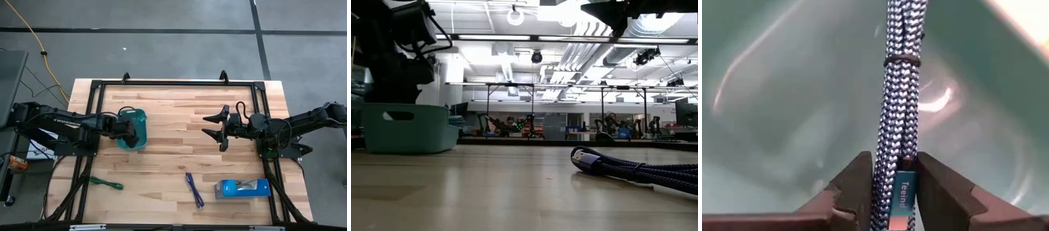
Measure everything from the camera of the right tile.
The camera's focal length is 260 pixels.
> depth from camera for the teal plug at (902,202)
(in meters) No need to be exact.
0.09 m
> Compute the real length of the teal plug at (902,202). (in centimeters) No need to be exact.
2 cm
